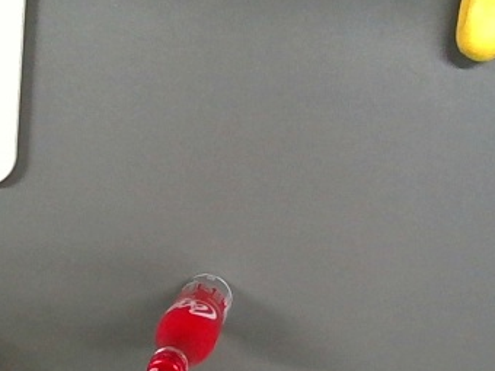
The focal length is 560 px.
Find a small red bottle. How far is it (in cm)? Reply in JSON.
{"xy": [189, 326], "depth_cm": 46.7}
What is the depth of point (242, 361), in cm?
61.0
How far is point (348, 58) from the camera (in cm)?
53.4
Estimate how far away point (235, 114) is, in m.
0.55
